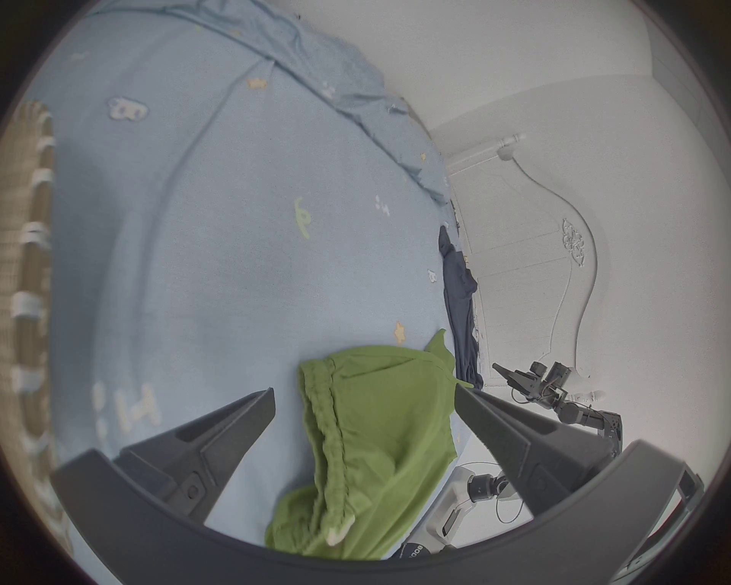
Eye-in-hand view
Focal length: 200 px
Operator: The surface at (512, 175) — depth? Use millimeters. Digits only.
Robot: 814
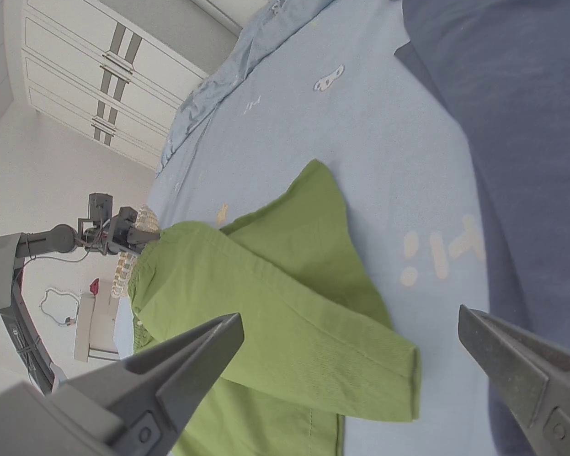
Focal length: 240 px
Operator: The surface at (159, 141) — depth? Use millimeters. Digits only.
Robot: 1926
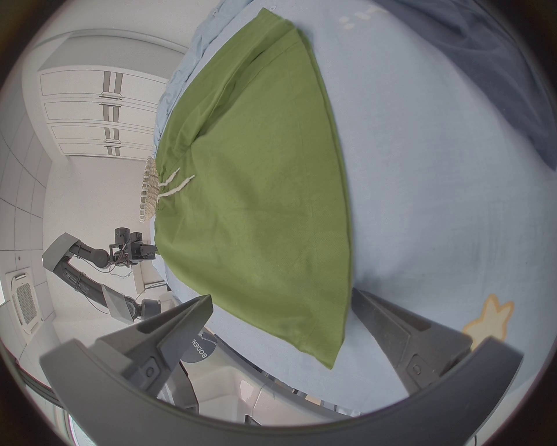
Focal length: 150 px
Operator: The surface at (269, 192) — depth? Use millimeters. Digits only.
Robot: 109
